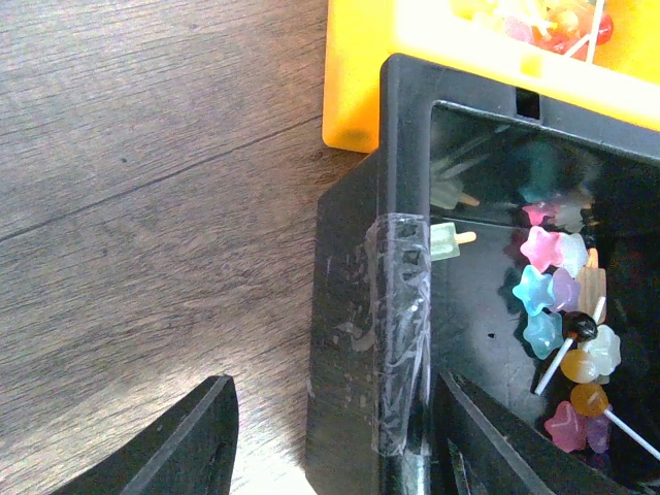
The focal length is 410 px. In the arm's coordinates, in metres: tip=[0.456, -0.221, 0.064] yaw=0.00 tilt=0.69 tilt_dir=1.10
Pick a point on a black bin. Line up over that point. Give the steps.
Black bin: pixel (399, 319)
Going straight down, the gripper lands at: (336, 398)
Error right in the picture ≈ 0.003 m
Error up in the picture ≈ 0.018 m
Picture right, in the arm's axes = (cos(yaw), sin(yaw)) = (cos(0.00), sin(0.00)) = (1.000, 0.000)
Picture up, in the arm's axes = (-sin(yaw), cos(yaw)) = (0.000, 1.000)
Move = error right · picture right + error up · picture up = 0.003 · (1.000, 0.000) + 0.018 · (0.000, 1.000) = (0.003, 0.018) m
Goal = tip + move = (0.456, -0.221) + (0.003, 0.018) = (0.459, -0.203) m
Length of the move = √(0.003² + 0.018²) = 0.018 m
Lined up before moving (within 0.02 m)? 0.018 < 0.02, so yes
